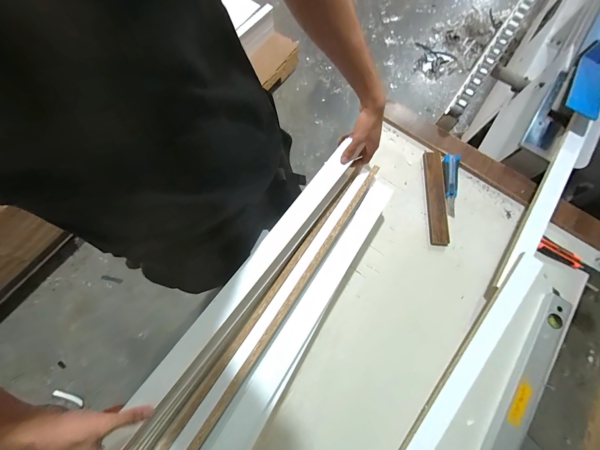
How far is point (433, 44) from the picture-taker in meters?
1.976

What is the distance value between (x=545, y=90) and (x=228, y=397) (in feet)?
4.113

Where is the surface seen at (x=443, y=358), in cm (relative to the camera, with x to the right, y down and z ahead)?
(30.6, 28.4, 56.1)

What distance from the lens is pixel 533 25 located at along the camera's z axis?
1779mm

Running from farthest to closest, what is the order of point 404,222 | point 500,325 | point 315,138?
point 315,138 → point 404,222 → point 500,325

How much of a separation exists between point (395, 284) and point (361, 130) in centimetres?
37.1

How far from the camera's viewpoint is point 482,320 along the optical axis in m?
0.573

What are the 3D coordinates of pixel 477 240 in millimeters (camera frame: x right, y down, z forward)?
(454, 41, 674)

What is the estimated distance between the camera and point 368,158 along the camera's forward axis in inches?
24.78

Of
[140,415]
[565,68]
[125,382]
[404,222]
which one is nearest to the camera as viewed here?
[140,415]

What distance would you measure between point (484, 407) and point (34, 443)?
2.515 feet

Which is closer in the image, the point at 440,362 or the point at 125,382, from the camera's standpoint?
the point at 440,362

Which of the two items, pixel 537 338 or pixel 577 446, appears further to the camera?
pixel 577 446

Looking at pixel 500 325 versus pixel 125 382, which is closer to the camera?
pixel 500 325

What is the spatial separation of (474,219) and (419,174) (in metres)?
0.186

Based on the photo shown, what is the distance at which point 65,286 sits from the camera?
1341 millimetres

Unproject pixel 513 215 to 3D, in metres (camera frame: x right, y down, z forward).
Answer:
(0.573, -0.026, 0.705)

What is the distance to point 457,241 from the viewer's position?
679mm

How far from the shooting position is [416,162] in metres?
0.748

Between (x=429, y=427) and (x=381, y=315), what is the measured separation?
227 millimetres

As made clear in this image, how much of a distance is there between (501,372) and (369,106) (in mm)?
646

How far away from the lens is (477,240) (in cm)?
67.5

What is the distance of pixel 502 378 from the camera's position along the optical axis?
0.577 meters
